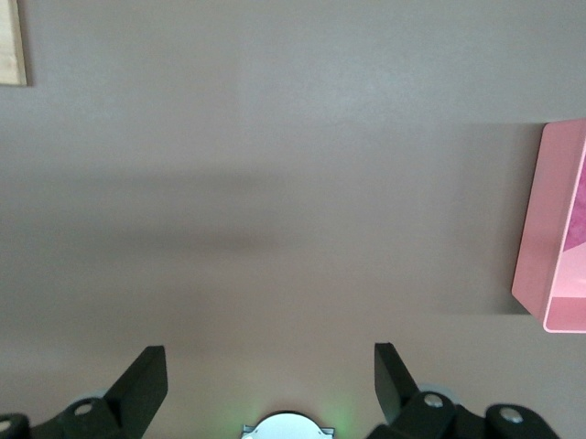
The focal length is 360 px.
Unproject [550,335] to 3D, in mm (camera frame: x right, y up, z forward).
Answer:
(472, -211, 648)

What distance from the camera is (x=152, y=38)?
52.5cm

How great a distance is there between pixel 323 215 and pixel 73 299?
0.47 m

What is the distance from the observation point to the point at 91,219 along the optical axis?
598 millimetres

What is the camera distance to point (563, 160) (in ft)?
1.68

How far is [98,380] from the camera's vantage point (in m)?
0.68

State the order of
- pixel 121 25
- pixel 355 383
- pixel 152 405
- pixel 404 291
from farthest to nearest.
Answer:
pixel 355 383, pixel 404 291, pixel 121 25, pixel 152 405

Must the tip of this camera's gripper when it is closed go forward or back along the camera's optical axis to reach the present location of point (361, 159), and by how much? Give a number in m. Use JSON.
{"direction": "forward", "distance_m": 0.406}

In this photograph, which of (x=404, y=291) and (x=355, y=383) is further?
(x=355, y=383)

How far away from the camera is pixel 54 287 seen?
2.066 ft

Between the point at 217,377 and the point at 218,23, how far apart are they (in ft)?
2.01

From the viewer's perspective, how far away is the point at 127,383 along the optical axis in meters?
0.12

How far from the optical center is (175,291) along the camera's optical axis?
63.0 cm

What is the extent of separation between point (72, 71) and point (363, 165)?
1.558 feet

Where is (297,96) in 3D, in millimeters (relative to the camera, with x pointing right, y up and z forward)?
(3, 192, 545)

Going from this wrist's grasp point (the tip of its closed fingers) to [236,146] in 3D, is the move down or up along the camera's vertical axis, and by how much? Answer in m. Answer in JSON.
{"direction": "up", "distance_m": 0.178}

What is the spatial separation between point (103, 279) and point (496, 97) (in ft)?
2.36

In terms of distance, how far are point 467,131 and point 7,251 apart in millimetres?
800

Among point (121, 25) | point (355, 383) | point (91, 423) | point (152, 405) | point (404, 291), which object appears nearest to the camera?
point (91, 423)

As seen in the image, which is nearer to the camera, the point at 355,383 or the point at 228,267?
the point at 228,267

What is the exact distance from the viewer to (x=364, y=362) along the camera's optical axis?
0.67m

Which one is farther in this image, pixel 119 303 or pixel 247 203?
pixel 119 303

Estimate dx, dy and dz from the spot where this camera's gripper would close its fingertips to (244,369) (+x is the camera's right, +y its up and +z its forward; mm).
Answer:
(-87, -222, 507)

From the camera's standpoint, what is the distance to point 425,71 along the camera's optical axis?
0.54 meters

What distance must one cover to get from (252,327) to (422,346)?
1.042 feet

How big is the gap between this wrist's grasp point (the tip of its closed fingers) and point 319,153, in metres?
0.44

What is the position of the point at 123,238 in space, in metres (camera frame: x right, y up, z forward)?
(-0.296, -0.030, 0.606)
